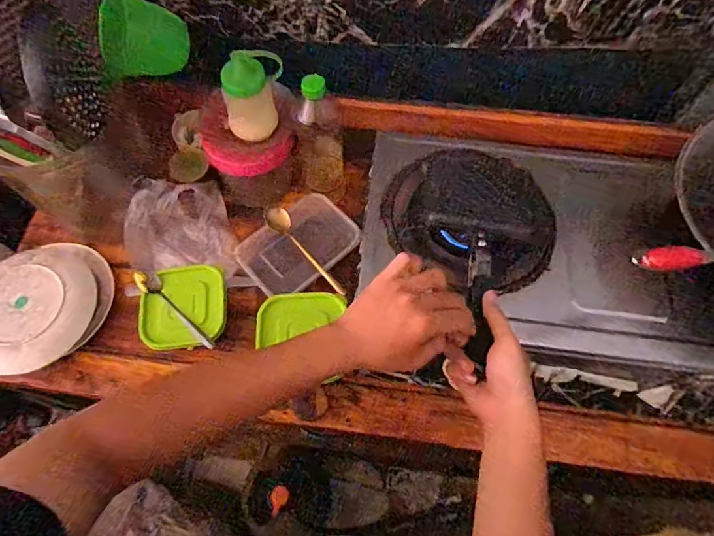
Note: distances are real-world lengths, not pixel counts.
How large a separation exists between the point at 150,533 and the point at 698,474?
1.132 m

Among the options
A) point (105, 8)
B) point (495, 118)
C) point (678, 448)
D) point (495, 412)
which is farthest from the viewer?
point (495, 118)

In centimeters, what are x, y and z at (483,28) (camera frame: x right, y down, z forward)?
(19.3, -37.0, 70.5)

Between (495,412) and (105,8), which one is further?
(105,8)

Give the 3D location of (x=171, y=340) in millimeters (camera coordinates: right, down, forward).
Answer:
(-269, 105, 630)

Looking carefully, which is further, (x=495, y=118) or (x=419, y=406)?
(x=495, y=118)

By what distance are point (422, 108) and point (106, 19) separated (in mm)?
482

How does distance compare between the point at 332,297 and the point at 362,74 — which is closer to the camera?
the point at 332,297

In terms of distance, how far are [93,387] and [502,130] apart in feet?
2.562

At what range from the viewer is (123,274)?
70.0 centimetres

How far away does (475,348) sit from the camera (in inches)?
19.14

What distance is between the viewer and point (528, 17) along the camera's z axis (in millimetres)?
692

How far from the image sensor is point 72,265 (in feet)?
2.239

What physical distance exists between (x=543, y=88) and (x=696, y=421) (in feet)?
1.843

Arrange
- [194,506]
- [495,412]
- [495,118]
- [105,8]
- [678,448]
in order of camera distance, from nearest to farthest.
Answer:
[495,412] < [105,8] < [678,448] < [495,118] < [194,506]

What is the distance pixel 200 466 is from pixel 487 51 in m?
1.154

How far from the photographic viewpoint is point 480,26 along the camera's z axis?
2.303 feet

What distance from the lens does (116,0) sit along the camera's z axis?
546 millimetres

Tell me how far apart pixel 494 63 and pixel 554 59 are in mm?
98

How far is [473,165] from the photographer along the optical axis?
65.7 cm

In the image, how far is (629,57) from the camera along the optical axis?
0.757 metres

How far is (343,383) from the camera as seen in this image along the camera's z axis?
25.63 inches

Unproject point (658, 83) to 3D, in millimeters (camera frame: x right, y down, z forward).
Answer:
(506, -311, 788)
